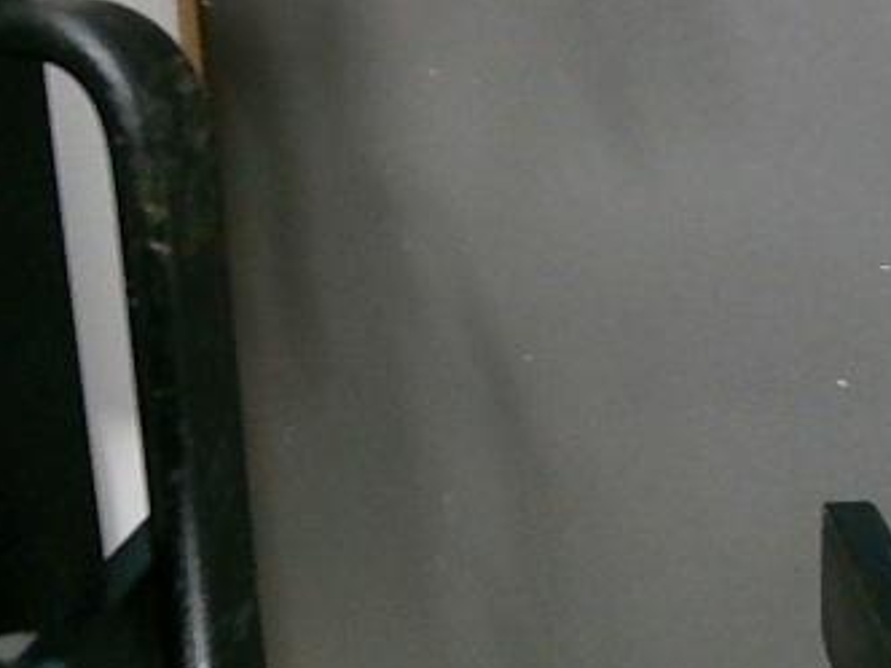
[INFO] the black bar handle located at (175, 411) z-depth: 0.119 metres
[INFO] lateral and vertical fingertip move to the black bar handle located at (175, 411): left: 0.037 metres, up: 0.040 metres
